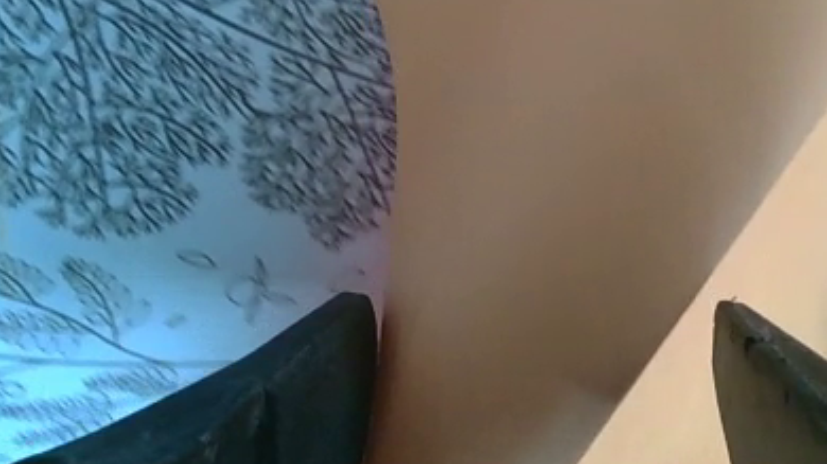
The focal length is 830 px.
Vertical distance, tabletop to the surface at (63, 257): 0.0 inches
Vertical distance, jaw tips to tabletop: 1.3 inches
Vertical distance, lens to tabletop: 5.4 inches
